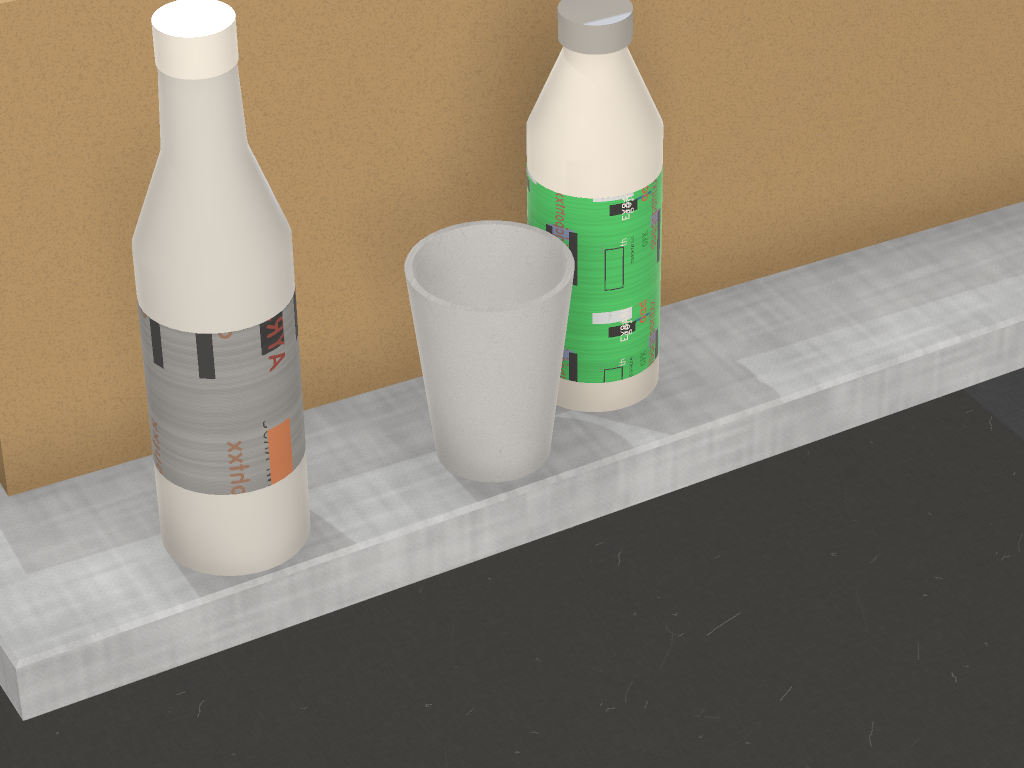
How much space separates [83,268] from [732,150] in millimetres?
298

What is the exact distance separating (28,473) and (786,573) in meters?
1.293

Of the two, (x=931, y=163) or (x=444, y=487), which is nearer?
(x=444, y=487)

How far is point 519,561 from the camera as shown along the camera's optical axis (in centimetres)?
243.8

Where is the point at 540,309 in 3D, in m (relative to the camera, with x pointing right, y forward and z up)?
(0.011, 1.157, 0.029)

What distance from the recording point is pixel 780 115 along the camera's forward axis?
1.289m

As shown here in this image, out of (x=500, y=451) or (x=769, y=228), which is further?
(x=769, y=228)

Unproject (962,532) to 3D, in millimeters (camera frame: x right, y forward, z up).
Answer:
(376, 2462, -124)

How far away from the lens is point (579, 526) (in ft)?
8.121

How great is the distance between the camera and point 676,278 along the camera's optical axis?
1310mm

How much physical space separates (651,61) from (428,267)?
135mm

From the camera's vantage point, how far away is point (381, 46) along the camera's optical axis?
1.175 meters

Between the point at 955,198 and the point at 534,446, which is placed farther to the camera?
the point at 955,198

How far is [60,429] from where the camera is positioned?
3.937 feet

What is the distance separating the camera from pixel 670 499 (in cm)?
250.5

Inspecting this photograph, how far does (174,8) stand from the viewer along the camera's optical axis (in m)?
1.059

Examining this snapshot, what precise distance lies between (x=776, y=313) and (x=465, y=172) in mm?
170
